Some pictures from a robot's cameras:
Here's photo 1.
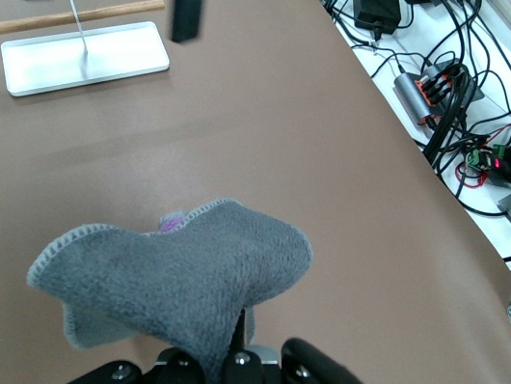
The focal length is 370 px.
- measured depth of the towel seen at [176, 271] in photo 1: 13.4 cm.
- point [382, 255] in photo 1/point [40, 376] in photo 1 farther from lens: Point [382, 255] in photo 1.
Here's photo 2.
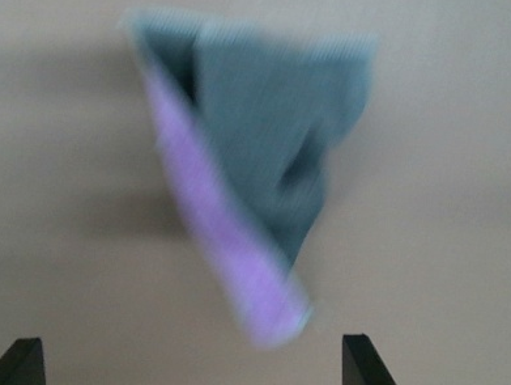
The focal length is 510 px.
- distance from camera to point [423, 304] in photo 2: 35.3 cm.
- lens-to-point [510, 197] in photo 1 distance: 55.6 cm.
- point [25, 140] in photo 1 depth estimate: 49.4 cm.
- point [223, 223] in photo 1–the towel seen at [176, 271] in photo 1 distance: 3.7 cm.
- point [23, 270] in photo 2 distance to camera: 33.8 cm.
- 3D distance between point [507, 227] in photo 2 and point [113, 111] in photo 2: 26.5 cm.
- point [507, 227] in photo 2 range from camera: 34.0 cm.
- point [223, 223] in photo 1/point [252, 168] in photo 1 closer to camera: Point [223, 223] in photo 1.
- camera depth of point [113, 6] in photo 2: 29.6 cm.
